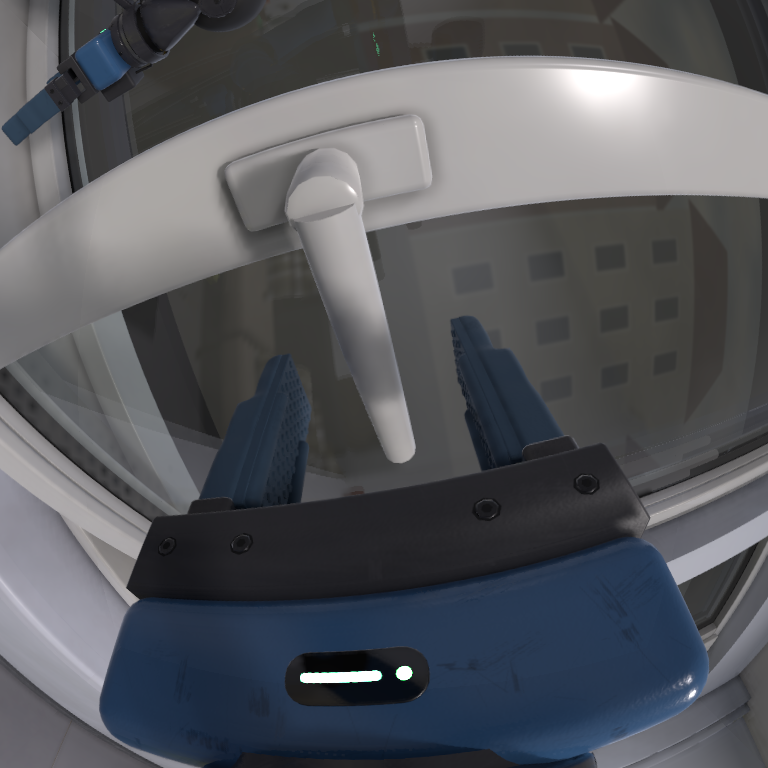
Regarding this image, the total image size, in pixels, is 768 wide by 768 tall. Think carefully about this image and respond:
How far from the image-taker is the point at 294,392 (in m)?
0.142

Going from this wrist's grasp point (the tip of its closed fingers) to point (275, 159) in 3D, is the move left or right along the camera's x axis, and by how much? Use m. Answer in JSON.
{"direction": "left", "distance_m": 0.033}

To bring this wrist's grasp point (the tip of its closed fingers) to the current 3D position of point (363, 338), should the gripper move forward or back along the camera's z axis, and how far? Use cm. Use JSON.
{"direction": "back", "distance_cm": 3.6}

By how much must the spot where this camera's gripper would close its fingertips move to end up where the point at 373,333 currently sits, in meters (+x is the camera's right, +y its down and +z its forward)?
(0.000, -0.008, -0.036)

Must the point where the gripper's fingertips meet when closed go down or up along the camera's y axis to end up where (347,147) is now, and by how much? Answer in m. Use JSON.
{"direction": "up", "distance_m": 0.069}

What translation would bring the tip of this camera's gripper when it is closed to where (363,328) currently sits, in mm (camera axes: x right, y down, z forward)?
(-3, -9, -39)

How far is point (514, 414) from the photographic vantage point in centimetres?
9.0

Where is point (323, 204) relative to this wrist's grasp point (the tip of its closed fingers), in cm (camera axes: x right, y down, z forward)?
(-1.2, -3.8, -6.2)

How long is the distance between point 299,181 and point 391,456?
0.123m

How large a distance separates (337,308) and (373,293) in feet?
0.037

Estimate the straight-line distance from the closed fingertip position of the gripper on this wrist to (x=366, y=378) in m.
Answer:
0.023

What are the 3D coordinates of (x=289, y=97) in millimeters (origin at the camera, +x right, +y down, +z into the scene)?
(-32, -96, 103)

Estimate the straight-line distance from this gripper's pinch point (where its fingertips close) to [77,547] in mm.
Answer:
525

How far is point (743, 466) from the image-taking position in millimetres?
477

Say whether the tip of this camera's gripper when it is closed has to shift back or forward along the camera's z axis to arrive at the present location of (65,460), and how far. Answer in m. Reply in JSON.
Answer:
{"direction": "forward", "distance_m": 0.141}

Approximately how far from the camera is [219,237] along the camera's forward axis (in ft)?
0.450

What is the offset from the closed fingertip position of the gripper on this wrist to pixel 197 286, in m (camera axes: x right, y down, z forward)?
(-1.076, -0.557, 1.877)

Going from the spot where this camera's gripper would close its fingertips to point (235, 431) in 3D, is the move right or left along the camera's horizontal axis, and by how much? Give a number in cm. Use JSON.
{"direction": "left", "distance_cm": 4.1}

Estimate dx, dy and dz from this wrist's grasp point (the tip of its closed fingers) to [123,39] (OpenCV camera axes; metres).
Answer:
(-0.216, -0.282, 0.027)
